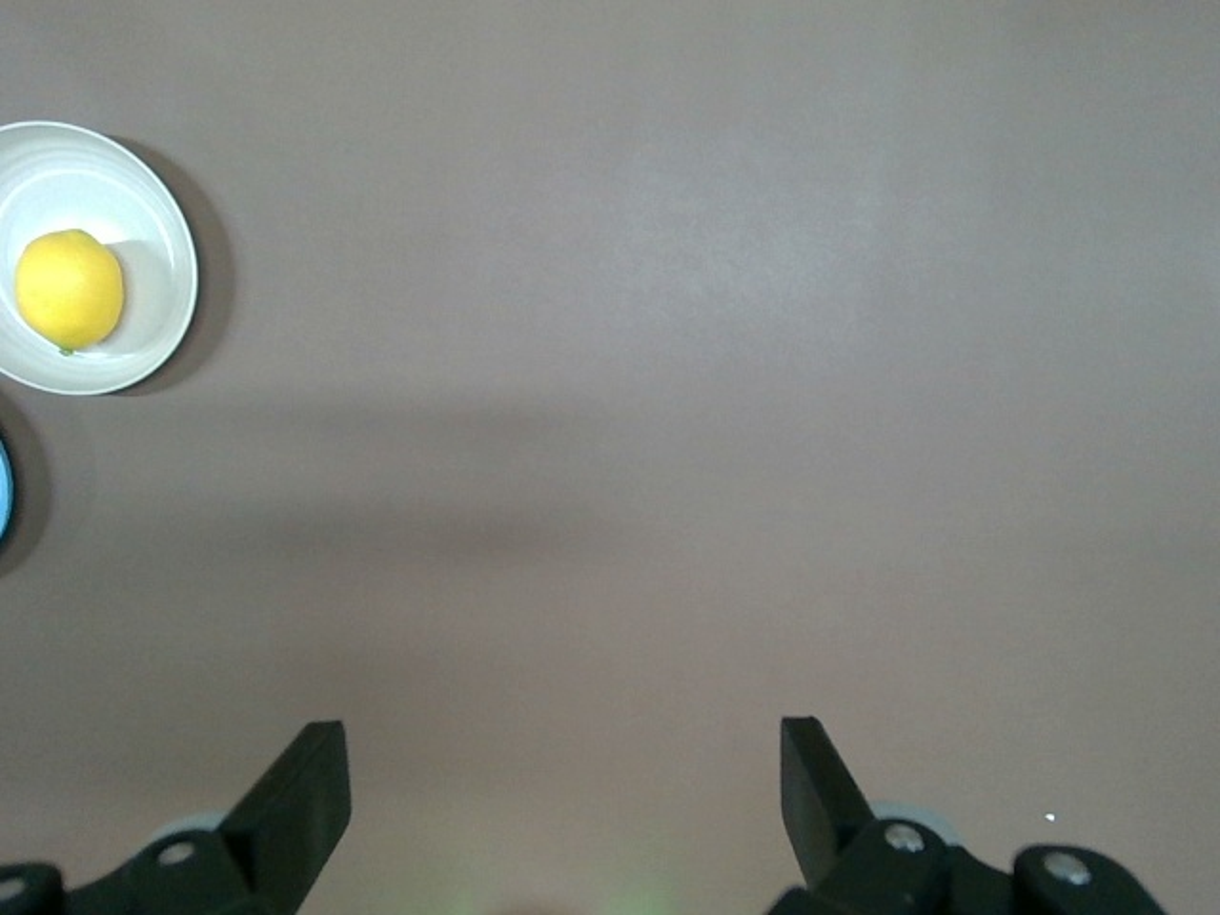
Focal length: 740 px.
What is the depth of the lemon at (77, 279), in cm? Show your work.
True size ≈ 7.6 cm
Opposite edges: (38, 333), (102, 245)
Apparent size = sqrt((102 - 38)^2 + (333 - 245)^2) = 109 px
Distance from the camera = focal length * true size / apparent size = 740 * 7.6 / 109 = 51.6 cm
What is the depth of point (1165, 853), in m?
0.68
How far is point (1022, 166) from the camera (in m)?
0.56
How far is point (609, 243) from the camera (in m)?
0.57
